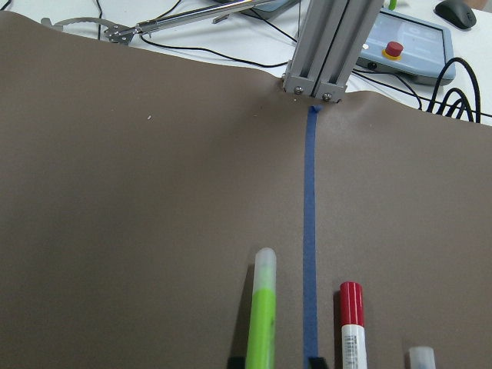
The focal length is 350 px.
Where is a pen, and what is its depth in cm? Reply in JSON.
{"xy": [260, 355], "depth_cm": 20.7}
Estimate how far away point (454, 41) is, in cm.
82.3
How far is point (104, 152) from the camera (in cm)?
30.8
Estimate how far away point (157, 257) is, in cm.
25.7
